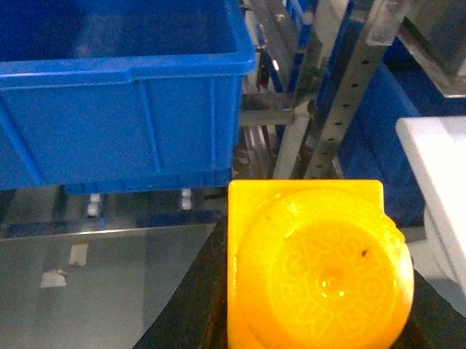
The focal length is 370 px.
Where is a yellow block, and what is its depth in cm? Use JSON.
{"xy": [317, 273], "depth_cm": 6.3}
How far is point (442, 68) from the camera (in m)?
0.446
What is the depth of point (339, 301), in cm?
6.2
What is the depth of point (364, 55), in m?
0.496
